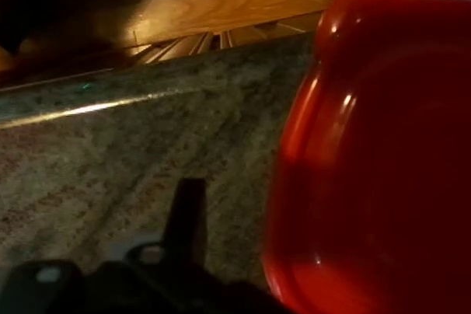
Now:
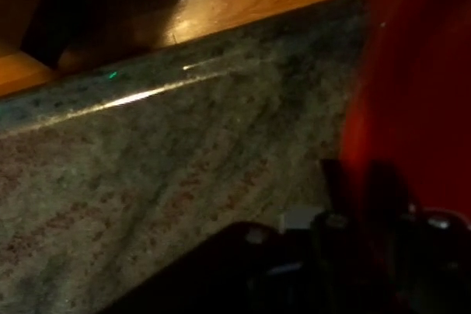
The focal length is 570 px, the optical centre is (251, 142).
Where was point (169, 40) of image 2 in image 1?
[129, 36]
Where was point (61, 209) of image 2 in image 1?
[52, 190]
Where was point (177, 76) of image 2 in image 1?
[159, 88]
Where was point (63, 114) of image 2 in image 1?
[61, 112]
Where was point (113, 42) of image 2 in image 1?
[73, 33]
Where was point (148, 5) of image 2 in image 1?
[111, 1]
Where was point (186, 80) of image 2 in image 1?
[166, 92]
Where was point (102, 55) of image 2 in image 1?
[62, 45]
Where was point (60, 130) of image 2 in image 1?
[57, 125]
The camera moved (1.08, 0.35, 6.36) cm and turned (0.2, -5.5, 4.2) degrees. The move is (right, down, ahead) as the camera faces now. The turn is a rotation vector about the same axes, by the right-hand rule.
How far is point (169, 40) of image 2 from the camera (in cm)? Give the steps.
Same point in image 1: (129, 36)
Lens distortion: small
With the camera's turn undone = (129, 36) rotated by (-0.2, 5.5, -4.2) degrees = (178, 47)
Parallax in x = 178 - 169 = 9 px, too small to triangulate
Depth ≈ 116.3 cm
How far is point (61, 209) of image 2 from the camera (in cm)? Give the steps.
Same point in image 1: (52, 190)
Lens distortion: small
With the camera's turn undone = (52, 190) rotated by (-0.2, 5.5, -4.2) degrees = (115, 203)
Parallax in x = 115 - 61 = 54 px
Pixels from centre = 115 - 251 = -136 px
Depth = (focal length × move right - pixels from centre × move ahead) / parallax = (570 × 1.08 - (-136) × 6.36) / 54 = (615.6 - (-864.96)) / 54 = 1480.56 / 54 = 27.4 cm
